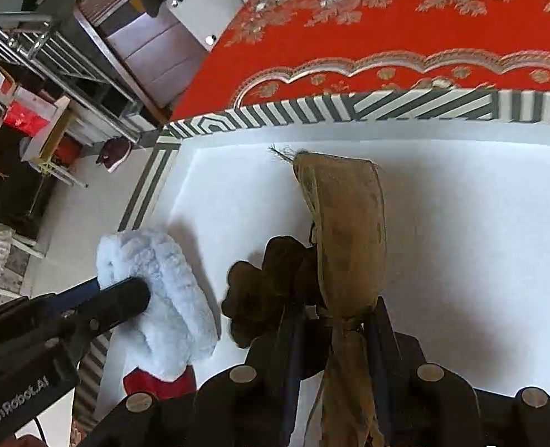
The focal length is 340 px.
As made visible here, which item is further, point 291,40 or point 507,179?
point 291,40

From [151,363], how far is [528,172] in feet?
0.68

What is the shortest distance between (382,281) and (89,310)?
0.12m

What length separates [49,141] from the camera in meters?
1.94

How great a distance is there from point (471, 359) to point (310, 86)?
20.3 cm

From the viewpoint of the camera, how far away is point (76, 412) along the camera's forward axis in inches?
7.24

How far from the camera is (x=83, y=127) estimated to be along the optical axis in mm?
2295

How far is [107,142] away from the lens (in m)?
2.31

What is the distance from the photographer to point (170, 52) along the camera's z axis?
2.426 ft

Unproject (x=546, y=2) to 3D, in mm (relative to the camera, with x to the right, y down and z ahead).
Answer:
(193, -168, 155)

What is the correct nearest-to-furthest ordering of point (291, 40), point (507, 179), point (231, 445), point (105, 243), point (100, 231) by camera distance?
1. point (231, 445)
2. point (507, 179)
3. point (105, 243)
4. point (291, 40)
5. point (100, 231)

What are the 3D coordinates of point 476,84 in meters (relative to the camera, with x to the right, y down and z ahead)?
(0.115, -0.082, 0.163)

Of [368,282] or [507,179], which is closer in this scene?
[368,282]

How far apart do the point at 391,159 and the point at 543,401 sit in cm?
13.9

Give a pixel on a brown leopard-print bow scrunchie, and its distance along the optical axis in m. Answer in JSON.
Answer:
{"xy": [344, 227], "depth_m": 0.108}

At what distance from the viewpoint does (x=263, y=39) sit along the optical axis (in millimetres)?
303

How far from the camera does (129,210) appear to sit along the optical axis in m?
0.23

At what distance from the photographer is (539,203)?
0.12 meters
